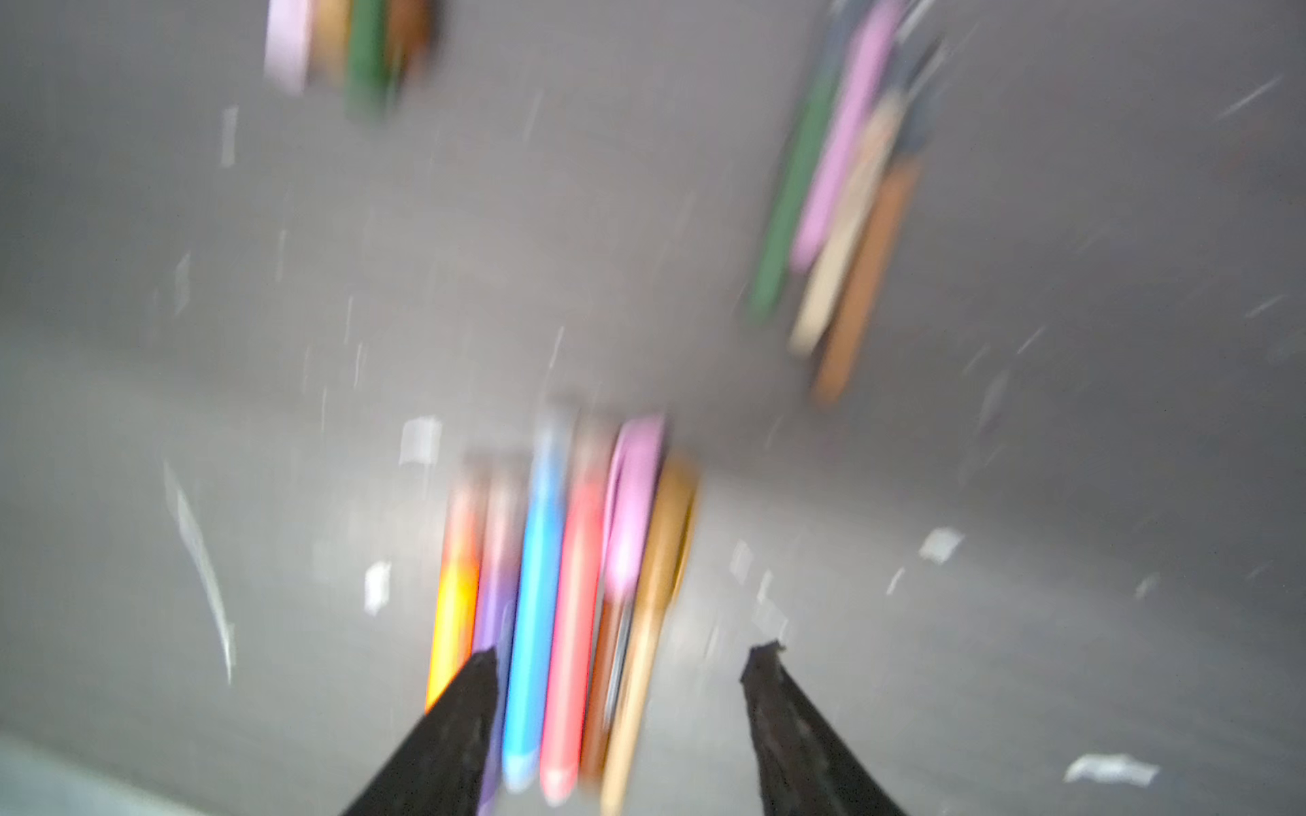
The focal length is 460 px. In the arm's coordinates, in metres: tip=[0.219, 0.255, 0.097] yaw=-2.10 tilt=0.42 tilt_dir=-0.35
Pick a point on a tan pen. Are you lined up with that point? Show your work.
Tan pen: pixel (677, 485)
Spot straight below the gripper: (640, 544)
Offset right in the image ≈ 0.014 m
Offset up in the image ≈ 0.021 m
Image right, in the arm's axes = (cos(yaw), sin(yaw)) = (cos(-2.10), sin(-2.10)) = (-0.505, -0.863)
Image up, in the arm's axes = (-sin(yaw), cos(yaw)) = (0.863, -0.505)
Move = offset right × image right + offset up × image up = 0.014 × (-0.505, -0.863) + 0.021 × (0.863, -0.505) = (0.011, -0.023) m
New position = tip + move = (0.219, 0.255) + (0.011, -0.023) = (0.230, 0.232) m
Length of the move = √(0.011² + (-0.023)²) = 0.025 m
Lined up (within 0.02 m)? 0.025 ≥ 0.02, so no
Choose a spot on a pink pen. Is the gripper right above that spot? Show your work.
Pink pen: pixel (873, 43)
Spot straight below the gripper: (640, 544)
Offset right in the image ≈ 0.084 m
Offset up in the image ≈ 0.170 m
Image right, in the arm's axes = (cos(yaw), sin(yaw)) = (cos(-2.10), sin(-2.10)) = (-0.505, -0.863)
Image up, in the arm's axes = (-sin(yaw), cos(yaw)) = (0.863, -0.505)
Move = offset right × image right + offset up × image up = 0.084 × (-0.505, -0.863) + 0.170 × (0.863, -0.505) = (0.104, -0.158) m
New position = tip + move = (0.219, 0.255) + (0.104, -0.158) = (0.323, 0.097) m
Length of the move = √(0.104² + (-0.158)²) = 0.189 m
Lined up (within 0.02 m)? 0.189 ≥ 0.02, so no
